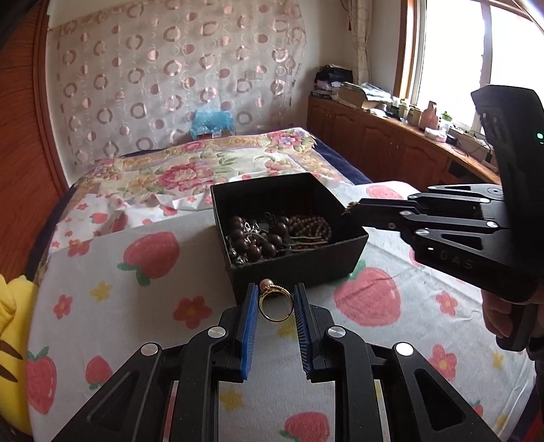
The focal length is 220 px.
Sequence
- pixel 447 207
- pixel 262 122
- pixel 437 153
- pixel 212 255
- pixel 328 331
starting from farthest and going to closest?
pixel 262 122
pixel 437 153
pixel 212 255
pixel 447 207
pixel 328 331

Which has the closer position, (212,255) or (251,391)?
(251,391)

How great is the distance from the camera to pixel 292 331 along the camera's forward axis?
0.572 ft

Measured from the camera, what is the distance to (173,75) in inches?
56.41

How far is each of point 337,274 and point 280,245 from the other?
2.56 inches

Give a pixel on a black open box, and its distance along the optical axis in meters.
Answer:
(348,249), 0.191 meters

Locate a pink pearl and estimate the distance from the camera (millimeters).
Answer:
(273, 301), 198 millimeters

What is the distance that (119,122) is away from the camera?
144.5 centimetres

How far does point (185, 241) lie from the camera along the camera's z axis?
256mm

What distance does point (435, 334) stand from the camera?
0.161 metres

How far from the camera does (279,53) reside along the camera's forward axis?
1605 mm

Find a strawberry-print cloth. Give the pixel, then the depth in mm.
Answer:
(168, 313), 179 mm

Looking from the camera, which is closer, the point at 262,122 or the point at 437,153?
the point at 437,153

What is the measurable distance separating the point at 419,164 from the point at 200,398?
1.498 metres

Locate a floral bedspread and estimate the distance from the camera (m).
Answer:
(190,169), 1.024 m

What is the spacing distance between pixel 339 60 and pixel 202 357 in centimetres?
255.4

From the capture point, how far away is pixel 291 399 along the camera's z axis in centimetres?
12.7

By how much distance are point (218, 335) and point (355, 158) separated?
1.840 meters

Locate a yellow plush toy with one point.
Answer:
[6,332]

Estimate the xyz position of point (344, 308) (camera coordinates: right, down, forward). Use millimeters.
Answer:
(69, 83, 193)

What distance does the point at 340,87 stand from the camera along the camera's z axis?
5.244ft

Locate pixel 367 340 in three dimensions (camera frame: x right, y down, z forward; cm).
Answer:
(8.6, 10.6, 16.6)
